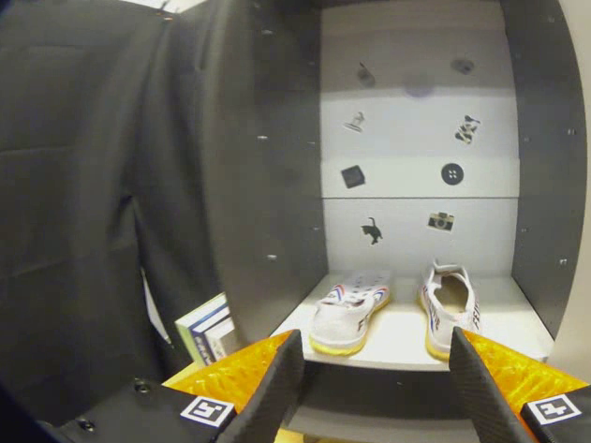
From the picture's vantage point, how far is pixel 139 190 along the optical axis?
83.2cm

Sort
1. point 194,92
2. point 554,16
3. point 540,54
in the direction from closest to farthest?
point 554,16, point 540,54, point 194,92

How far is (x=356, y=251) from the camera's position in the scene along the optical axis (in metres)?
0.550

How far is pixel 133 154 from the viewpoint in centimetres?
81.6

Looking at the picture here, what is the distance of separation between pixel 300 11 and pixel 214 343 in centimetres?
62.5

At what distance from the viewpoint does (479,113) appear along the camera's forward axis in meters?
0.410

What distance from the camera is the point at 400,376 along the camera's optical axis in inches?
17.60

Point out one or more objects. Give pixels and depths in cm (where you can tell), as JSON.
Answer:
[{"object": "black cloth wall", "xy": [56, 212]}, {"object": "grey shoe cabinet", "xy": [263, 174], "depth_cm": 36.2}]

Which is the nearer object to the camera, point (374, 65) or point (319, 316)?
point (319, 316)

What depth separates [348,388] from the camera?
1.450 feet

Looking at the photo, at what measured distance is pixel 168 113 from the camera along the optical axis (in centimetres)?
74.8

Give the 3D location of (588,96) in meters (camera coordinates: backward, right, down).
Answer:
(-0.138, 0.220, -0.118)

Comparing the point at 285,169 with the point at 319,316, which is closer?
the point at 319,316

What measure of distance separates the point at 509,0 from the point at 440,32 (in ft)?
0.501

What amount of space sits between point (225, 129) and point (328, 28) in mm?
394

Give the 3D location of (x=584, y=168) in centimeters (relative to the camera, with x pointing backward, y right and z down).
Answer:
(-17.7, 25.0, -5.6)

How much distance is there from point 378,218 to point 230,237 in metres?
0.299

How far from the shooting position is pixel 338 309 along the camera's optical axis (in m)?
0.285
